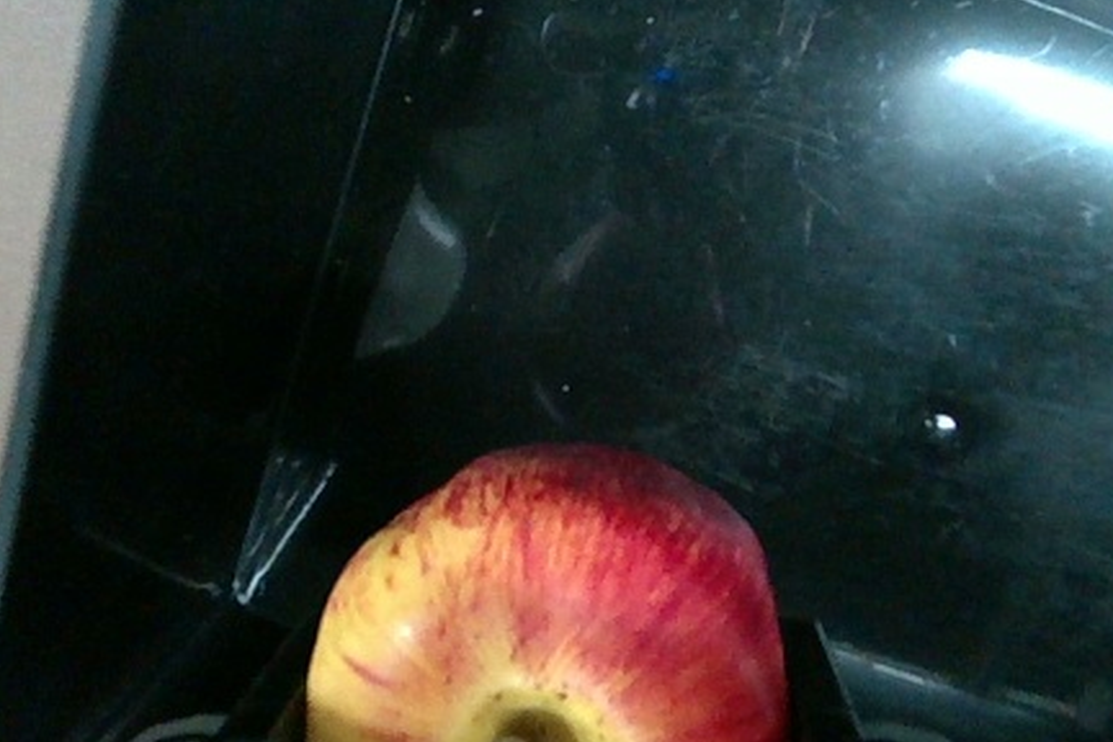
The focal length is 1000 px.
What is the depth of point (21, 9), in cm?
22.5
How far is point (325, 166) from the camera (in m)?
0.214
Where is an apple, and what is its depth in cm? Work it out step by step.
Position in the image: (550, 686)
Edge pixels: (307, 689), (784, 689)
Apparent size = 784 − 307 = 477 px
True size ≈ 6.2 cm
Distance from the camera = focal length × true size / apparent size = 1000 × 6.2 / 477 = 13.0 cm
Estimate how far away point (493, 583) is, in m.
0.125
